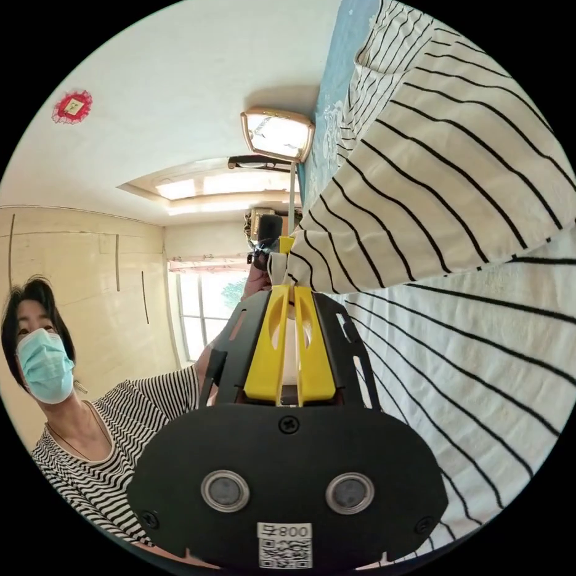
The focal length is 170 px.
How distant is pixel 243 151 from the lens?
103.1 cm

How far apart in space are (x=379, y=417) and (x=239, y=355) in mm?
60

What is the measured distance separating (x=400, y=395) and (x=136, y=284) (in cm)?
406.1

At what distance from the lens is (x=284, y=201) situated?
2.220 meters

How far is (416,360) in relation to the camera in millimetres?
135

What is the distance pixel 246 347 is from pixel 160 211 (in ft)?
10.968

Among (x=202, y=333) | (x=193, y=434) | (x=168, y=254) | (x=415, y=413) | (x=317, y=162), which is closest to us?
(x=193, y=434)

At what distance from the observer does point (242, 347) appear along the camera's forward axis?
0.243 feet

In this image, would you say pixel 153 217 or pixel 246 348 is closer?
pixel 246 348

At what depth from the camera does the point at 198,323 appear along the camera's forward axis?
4.074m

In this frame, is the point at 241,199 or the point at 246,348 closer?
the point at 246,348

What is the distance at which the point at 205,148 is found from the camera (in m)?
0.945

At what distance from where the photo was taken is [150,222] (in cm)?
280.0

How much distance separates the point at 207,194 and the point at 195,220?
4.048 feet

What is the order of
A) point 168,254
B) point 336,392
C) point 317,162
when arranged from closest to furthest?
point 336,392 → point 317,162 → point 168,254

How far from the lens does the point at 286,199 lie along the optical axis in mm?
2181

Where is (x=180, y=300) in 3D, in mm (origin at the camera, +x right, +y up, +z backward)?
(-2742, -297, -3942)

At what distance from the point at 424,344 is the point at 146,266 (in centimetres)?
426.0

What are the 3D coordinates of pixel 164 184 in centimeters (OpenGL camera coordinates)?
(-146.5, 123.9, -154.6)

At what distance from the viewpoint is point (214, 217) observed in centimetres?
307.1

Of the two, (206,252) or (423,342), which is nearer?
(423,342)

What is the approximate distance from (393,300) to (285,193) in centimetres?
235.4

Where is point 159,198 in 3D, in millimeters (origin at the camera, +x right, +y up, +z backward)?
(-1808, 1271, -1873)
